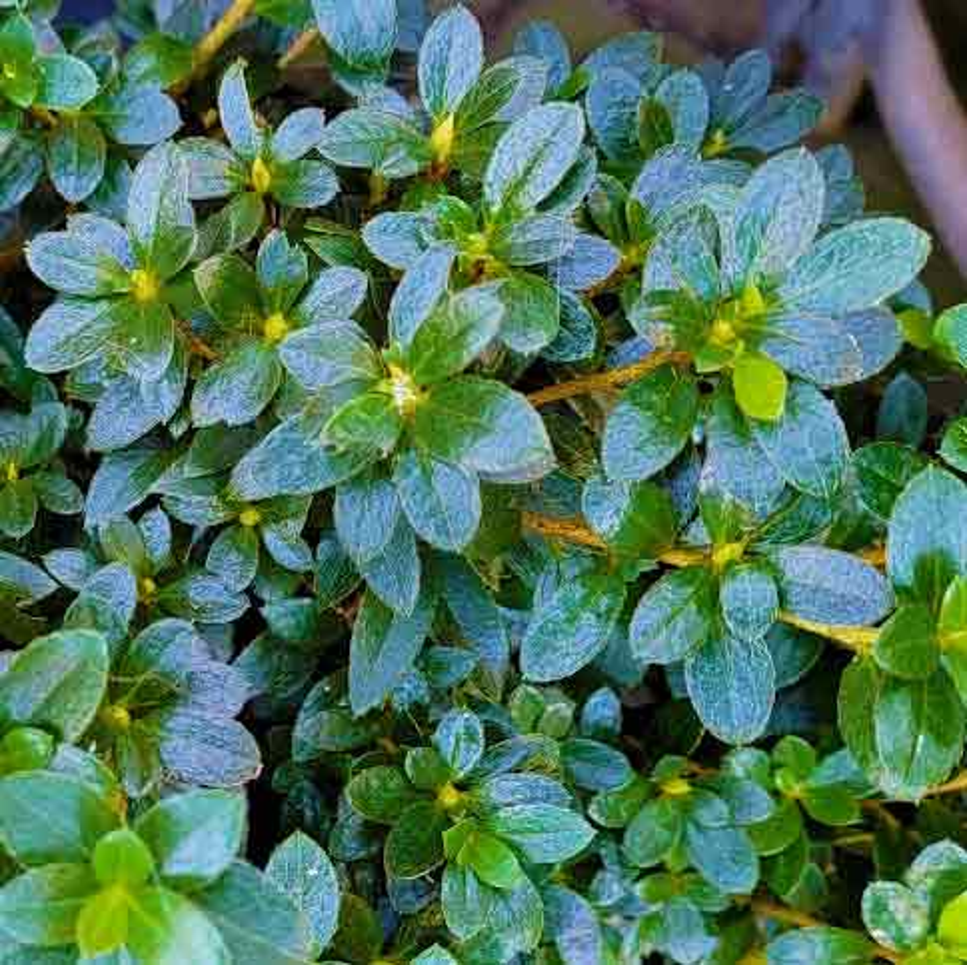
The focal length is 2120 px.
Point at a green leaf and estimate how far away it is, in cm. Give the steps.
Position in the image: (856, 266)
Edge pixels: (780, 298), (928, 236)
Size in the image = √((928 − 780)² + (298 − 236)²) = 160 px
Actual size ≈ 2.7 cm
Distance = focal length × actual size / size in the image = 2120 × 2.7 / 160 = 35.8 cm
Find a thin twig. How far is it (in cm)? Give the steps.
Position in the image: (694, 556)
Edge pixels: (526, 512), (874, 640)
Size in the image = √((874 − 526)² + (640 − 512)²) = 371 px
Actual size ≈ 7.0 cm
Distance = focal length × actual size / size in the image = 2120 × 7.0 / 371 = 40.0 cm
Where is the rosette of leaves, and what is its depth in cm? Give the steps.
Position in the image: (700, 598)
Edge pixels: (536, 602), (892, 594)
Size in the image = √((892 − 536)² + (602 − 594)²) = 356 px
Actual size ≈ 6.6 cm
Distance = focal length × actual size / size in the image = 2120 × 6.6 / 356 = 39.3 cm
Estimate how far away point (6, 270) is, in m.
0.46
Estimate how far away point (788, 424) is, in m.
0.37
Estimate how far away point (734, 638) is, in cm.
39.3
